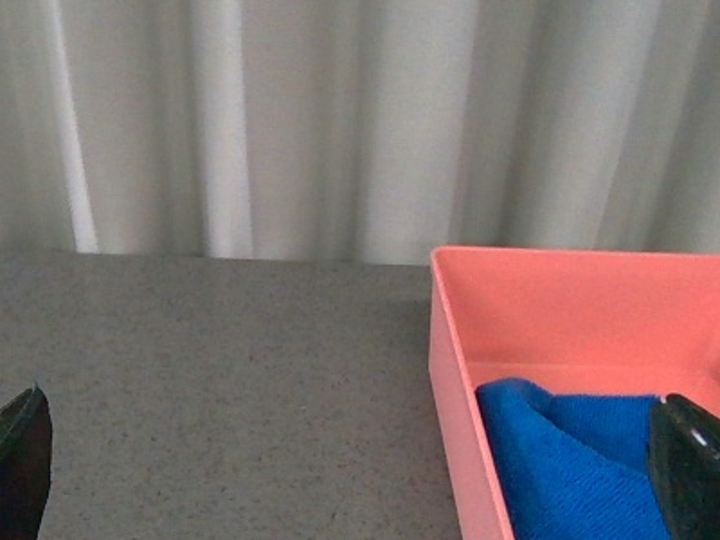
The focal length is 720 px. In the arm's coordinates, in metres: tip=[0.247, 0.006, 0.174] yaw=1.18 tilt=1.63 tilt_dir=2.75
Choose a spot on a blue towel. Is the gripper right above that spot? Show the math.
Blue towel: pixel (585, 521)
Where the gripper would land: below the picture
Gap right in the picture ~ 0.131 m
Gap up in the picture ~ 0.160 m
Picture right, in the arm's axes = (cos(yaw), sin(yaw)) = (cos(1.18), sin(1.18)) = (0.381, 0.925)
Picture up, in the arm's axes = (-sin(yaw), cos(yaw)) = (-0.925, 0.381)
Move = gap right * picture right + gap up * picture up = 0.131 * (0.381, 0.925) + 0.160 * (-0.925, 0.381) = (-0.098, 0.182) m
Goal = tip + move = (0.247, 0.006) + (-0.098, 0.182) = (0.149, 0.188) m
Distance to move = sqrt((-0.098)**2 + 0.182**2) = 0.207 m
Lined up (within 0.02 m)? 0.207 >= 0.02, so no
